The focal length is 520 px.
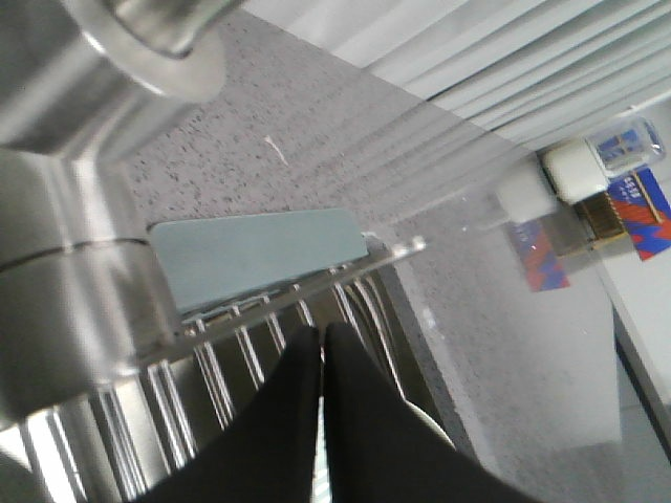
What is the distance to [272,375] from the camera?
0.09 m

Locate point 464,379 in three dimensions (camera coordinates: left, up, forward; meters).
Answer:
(-0.118, -0.126, 0.431)

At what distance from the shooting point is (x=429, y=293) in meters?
0.45

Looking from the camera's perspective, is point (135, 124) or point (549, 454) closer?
point (135, 124)

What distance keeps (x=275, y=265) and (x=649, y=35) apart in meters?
0.75

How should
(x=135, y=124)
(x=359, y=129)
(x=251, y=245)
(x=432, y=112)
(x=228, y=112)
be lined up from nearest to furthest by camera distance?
(x=135, y=124)
(x=251, y=245)
(x=228, y=112)
(x=359, y=129)
(x=432, y=112)

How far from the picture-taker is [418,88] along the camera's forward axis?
2.117 feet

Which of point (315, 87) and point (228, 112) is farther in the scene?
point (315, 87)

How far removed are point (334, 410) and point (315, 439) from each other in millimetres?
14

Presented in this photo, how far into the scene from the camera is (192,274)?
23.2cm

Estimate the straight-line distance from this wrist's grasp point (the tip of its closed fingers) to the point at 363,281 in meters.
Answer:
0.28

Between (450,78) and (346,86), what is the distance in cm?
20.1

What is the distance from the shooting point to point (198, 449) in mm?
214

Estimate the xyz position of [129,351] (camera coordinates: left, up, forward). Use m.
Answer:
(0.042, -0.027, 0.113)

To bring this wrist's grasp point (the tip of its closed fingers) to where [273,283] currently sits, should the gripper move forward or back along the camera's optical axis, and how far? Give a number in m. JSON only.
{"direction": "forward", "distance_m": 0.155}

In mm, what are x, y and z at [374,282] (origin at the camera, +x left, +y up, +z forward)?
(-40, -42, 400)

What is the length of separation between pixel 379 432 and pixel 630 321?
6.431 ft

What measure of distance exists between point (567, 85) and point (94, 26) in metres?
0.91

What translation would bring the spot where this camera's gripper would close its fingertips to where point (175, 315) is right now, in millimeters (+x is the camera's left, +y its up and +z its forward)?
(37, 8, 9)

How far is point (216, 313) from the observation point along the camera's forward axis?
0.819 ft

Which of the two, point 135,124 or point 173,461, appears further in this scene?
point 173,461

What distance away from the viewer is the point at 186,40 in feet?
0.35

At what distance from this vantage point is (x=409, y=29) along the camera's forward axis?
0.48 meters

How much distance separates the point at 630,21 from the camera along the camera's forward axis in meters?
0.67

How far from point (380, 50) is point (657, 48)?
1.996 feet

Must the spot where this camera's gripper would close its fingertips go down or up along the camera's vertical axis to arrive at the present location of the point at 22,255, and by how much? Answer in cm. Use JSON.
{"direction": "up", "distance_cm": 2.4}

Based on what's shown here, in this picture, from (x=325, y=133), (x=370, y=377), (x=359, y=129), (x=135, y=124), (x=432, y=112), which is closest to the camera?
(x=370, y=377)
